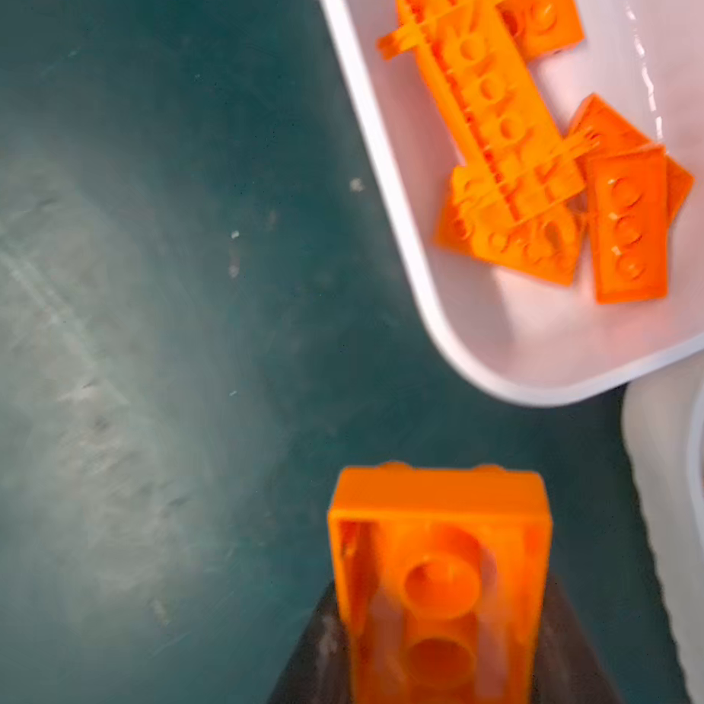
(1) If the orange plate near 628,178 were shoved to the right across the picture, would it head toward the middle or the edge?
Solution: The edge
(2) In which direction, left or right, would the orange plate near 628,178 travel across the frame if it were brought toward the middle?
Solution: Left
